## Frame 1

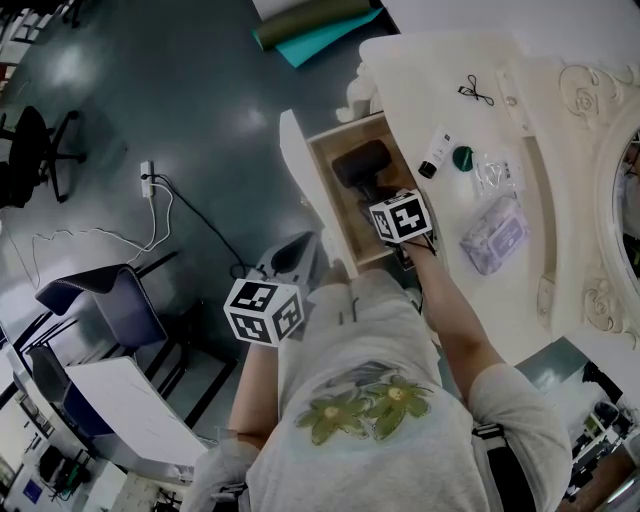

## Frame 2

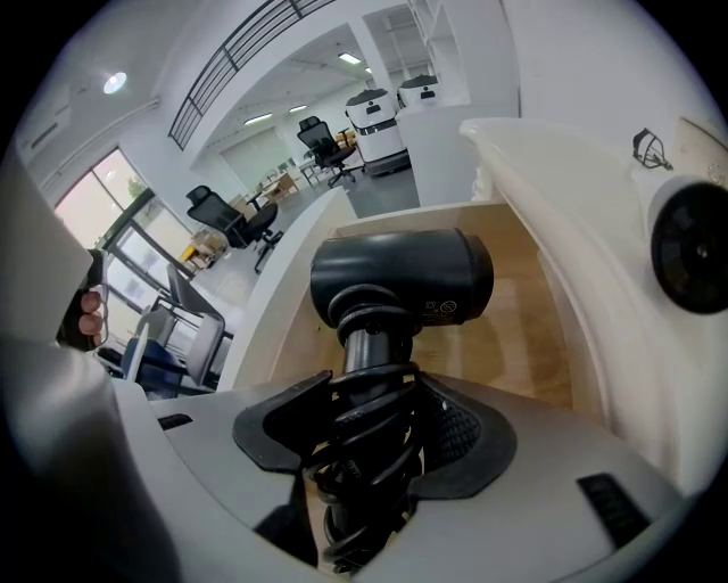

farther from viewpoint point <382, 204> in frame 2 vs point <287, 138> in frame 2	point <287, 138> in frame 2
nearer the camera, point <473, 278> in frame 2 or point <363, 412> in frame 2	point <363, 412> in frame 2
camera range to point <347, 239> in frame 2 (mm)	115
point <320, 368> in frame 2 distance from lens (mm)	163
